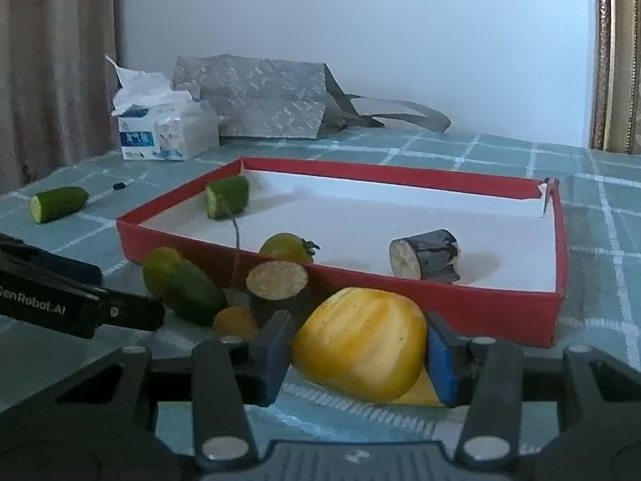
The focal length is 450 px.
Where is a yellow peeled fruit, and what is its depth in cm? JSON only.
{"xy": [361, 344], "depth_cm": 11.8}
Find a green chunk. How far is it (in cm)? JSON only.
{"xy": [227, 195], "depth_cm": 38.0}
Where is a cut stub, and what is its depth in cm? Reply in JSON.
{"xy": [421, 257], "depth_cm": 26.7}
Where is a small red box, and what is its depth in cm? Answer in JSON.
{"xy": [507, 224], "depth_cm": 36.5}
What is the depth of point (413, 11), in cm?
82.9
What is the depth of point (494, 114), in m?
0.838
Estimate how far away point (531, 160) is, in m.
0.561
